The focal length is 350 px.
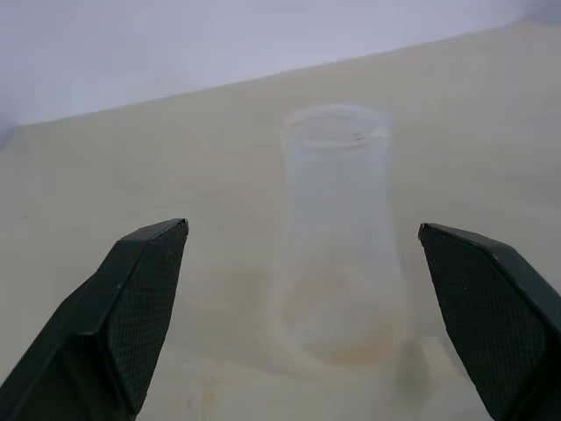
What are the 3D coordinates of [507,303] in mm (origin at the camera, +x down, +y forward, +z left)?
(17, 64, -43)

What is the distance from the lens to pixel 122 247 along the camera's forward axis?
72mm

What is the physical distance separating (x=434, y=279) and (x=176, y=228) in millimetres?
71

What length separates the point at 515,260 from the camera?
0.227 feet

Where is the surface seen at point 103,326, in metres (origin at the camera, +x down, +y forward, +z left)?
(0.019, 0.056, 0.029)

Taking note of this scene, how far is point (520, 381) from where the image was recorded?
0.202ft

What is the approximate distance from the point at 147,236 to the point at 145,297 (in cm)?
1.4

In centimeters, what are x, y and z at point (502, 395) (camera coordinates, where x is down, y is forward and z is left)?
(3.5, 6.5, -4.3)

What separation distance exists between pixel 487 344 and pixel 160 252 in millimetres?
72

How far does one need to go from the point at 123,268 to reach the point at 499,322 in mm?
73

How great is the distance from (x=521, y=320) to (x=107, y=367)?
73 mm

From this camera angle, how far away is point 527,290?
62 mm

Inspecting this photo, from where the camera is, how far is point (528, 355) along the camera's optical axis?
60 millimetres

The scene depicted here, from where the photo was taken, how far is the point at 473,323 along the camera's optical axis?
0.074 m

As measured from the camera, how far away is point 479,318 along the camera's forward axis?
0.072m

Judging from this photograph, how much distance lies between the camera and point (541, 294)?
62mm

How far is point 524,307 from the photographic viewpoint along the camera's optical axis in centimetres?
6.1
